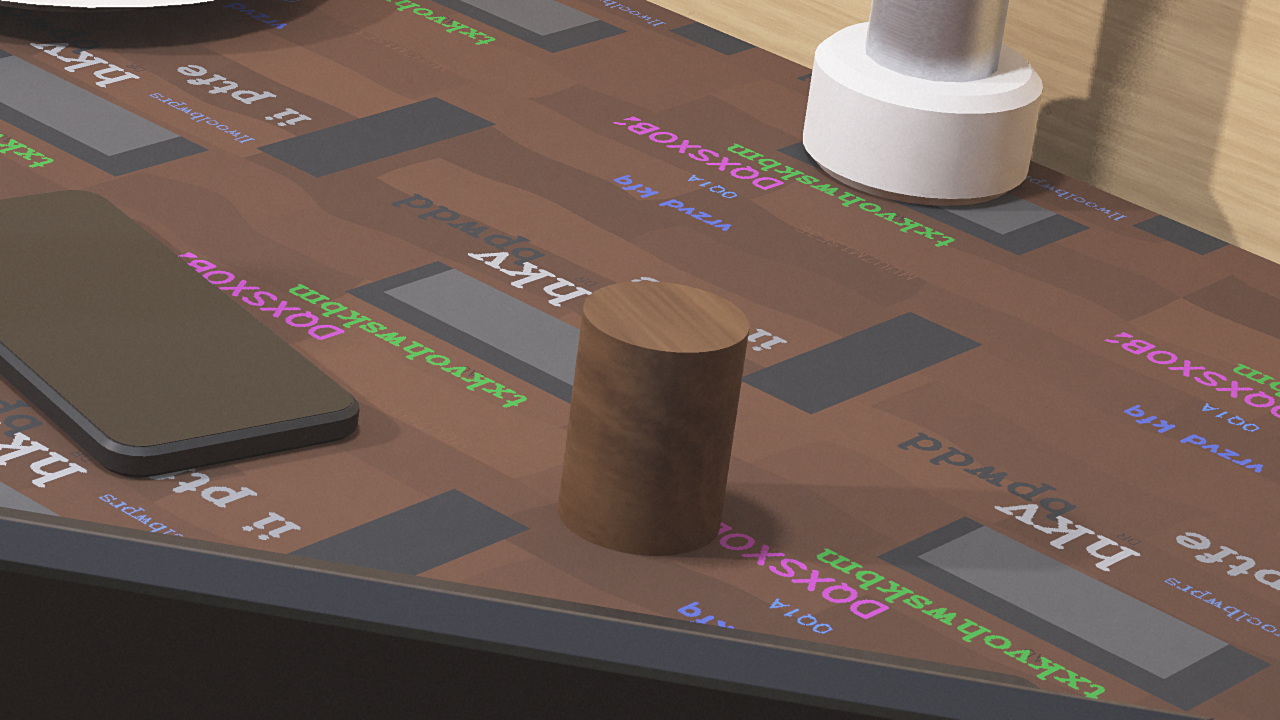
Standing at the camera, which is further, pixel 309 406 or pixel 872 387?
pixel 872 387

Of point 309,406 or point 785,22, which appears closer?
point 309,406

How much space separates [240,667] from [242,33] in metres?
0.72

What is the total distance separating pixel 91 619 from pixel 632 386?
16.46 inches

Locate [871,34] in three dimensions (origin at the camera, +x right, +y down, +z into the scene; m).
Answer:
(0.068, -0.096, 1.186)

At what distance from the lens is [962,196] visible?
117.8 centimetres

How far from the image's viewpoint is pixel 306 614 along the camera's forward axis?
20.51 inches

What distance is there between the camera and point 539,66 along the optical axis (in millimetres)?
1246

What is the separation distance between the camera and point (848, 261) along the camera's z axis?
3.727 feet

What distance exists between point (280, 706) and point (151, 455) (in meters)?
0.42

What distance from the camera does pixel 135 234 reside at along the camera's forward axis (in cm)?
107.2

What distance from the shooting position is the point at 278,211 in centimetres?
111.9

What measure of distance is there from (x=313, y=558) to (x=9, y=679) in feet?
1.28

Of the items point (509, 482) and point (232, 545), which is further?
point (509, 482)

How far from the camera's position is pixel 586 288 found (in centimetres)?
109.7

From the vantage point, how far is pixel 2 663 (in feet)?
1.79

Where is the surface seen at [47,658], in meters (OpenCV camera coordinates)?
(-0.080, 0.040, 0.541)
